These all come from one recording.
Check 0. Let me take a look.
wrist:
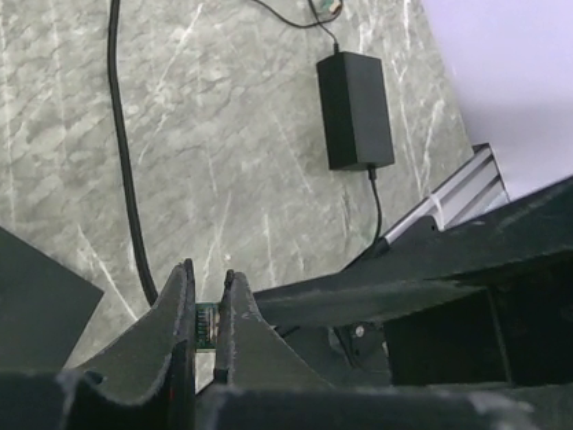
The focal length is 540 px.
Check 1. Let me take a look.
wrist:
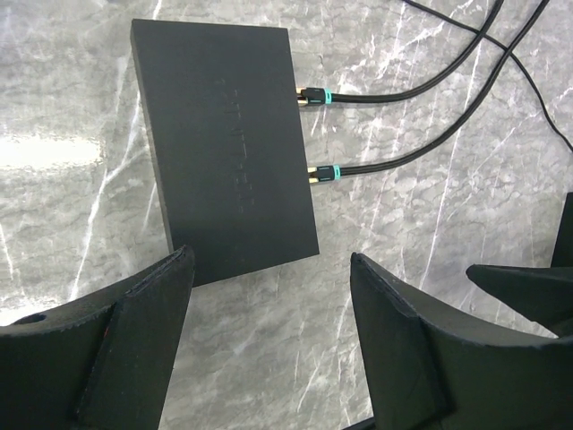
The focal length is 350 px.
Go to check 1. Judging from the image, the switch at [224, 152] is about sixteen centimetres long.
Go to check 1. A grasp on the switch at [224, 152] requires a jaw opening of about ten centimetres.
